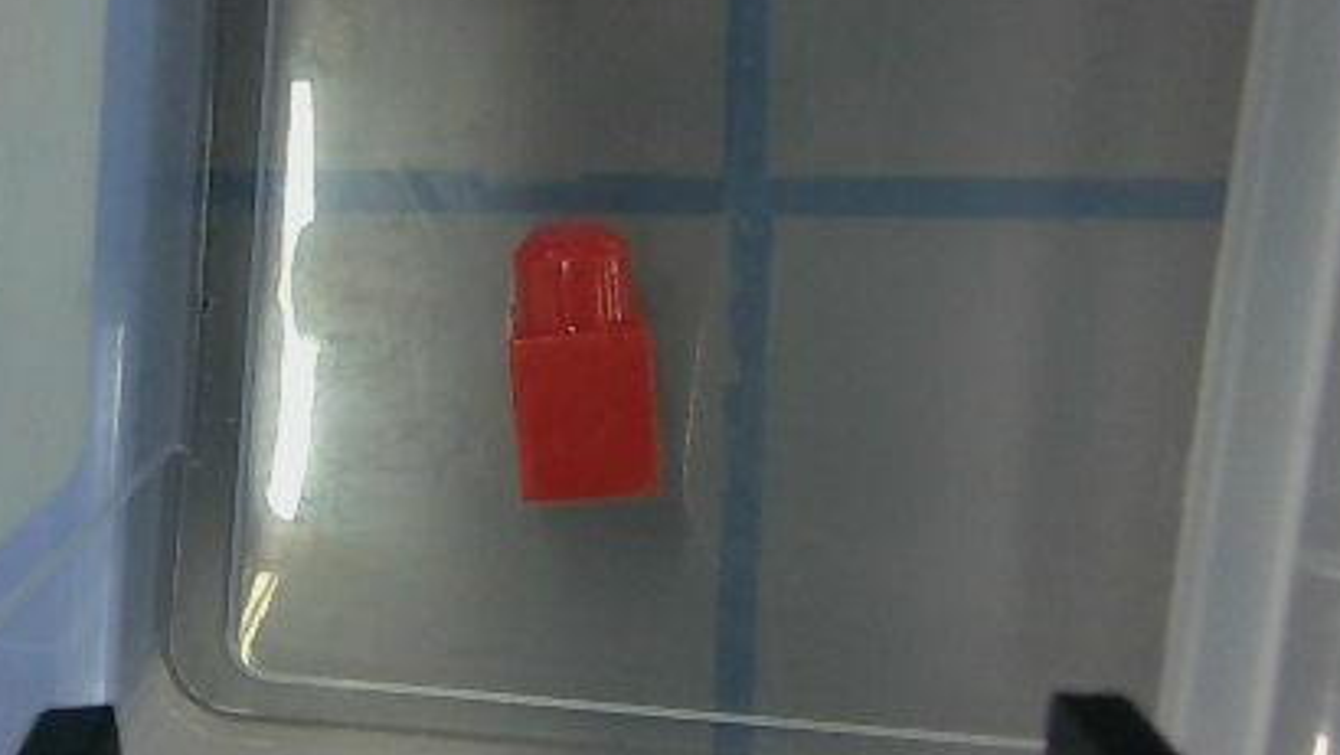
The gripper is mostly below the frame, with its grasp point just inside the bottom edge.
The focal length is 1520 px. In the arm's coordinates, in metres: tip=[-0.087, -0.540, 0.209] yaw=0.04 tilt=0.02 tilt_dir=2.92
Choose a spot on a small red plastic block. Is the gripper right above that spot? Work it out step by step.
Small red plastic block: at (583, 338)
Where the gripper would land: (533, 369)
Error right in the image ≈ 0.011 m
Error up in the image ≈ 0.007 m
Image right, in the arm's axes = (cos(yaw), sin(yaw)) = (cos(0.04), sin(0.04)) = (0.999, 0.040)
Image up, in the arm's axes = (-sin(yaw), cos(yaw)) = (-0.040, 0.999)
Move = error right × image right + error up × image up = 0.011 × (0.999, 0.040) + 0.007 × (-0.040, 0.999) = (0.011, 0.007) m
New position = tip + move = (-0.087, -0.540) + (0.011, 0.007) = (-0.076, -0.533) m
Distance to move = √(0.011² + 0.007²) = 0.013 m
Lined up (within 0.02 m)? 0.013 < 0.02, so yes
